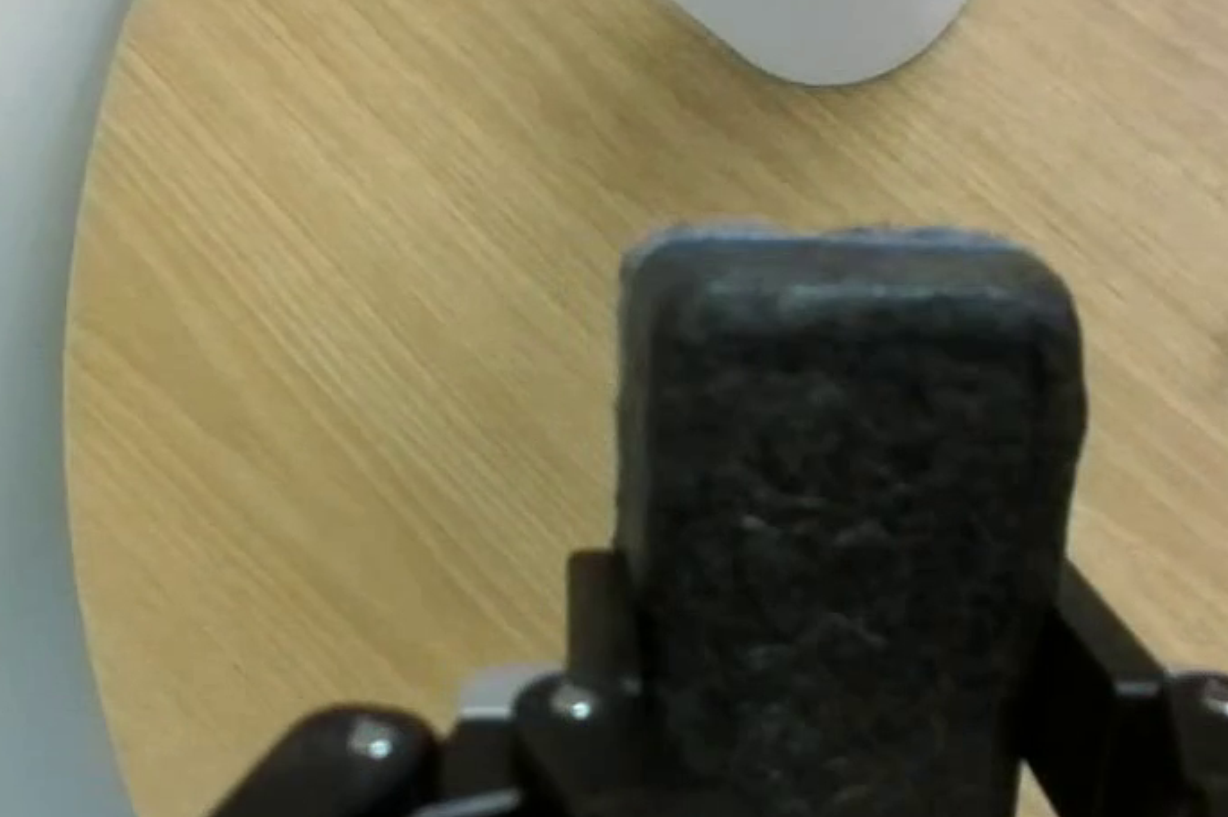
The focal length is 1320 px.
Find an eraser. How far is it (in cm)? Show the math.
Pixel: (848, 450)
Endpoints: (624, 565), (1061, 575)
Size in the image = √((1061 - 624)² + (575 - 565)²) = 437 px
Physical size ≈ 4.8 cm
Depth = focal length · physical size / size in the image = 1320 · 4.8 / 437 = 14.5 cm
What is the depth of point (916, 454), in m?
0.138
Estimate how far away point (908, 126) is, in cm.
41.0
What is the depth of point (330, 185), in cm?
49.4
